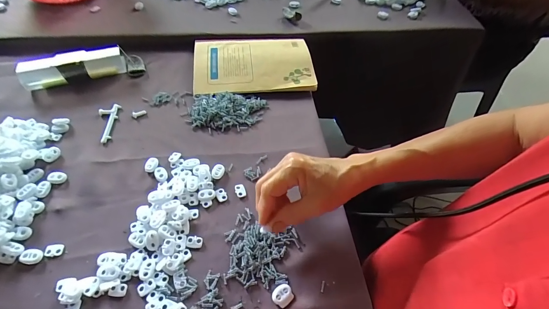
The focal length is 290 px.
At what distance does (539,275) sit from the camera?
0.187m

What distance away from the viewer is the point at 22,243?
0.332 meters

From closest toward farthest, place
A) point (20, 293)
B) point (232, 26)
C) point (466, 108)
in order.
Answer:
point (20, 293) < point (232, 26) < point (466, 108)

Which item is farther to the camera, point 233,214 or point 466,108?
point 466,108

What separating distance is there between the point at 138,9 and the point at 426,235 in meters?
0.675

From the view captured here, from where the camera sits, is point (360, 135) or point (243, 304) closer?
point (243, 304)

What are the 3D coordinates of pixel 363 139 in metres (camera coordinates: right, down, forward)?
(0.317, -0.052, 1.035)

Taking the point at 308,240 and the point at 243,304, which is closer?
the point at 243,304

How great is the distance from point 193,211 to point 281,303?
0.149 m

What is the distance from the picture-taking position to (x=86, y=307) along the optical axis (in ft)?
0.974

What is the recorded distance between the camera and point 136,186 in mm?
383

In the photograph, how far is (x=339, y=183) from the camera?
0.966ft

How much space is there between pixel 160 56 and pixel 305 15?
31.6 centimetres

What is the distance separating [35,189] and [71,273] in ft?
0.421

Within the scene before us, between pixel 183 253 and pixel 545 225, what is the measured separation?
12.81 inches

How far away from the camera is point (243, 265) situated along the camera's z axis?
323mm

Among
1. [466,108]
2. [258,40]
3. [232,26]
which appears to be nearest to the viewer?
[258,40]

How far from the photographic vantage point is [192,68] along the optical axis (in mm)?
517

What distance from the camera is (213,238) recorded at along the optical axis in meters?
0.344

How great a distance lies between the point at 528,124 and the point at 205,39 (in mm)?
513

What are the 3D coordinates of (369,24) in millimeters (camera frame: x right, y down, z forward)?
(202, -276, 616)

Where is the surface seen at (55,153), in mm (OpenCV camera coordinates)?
(-305, -2, 404)

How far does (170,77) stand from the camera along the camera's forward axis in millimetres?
505
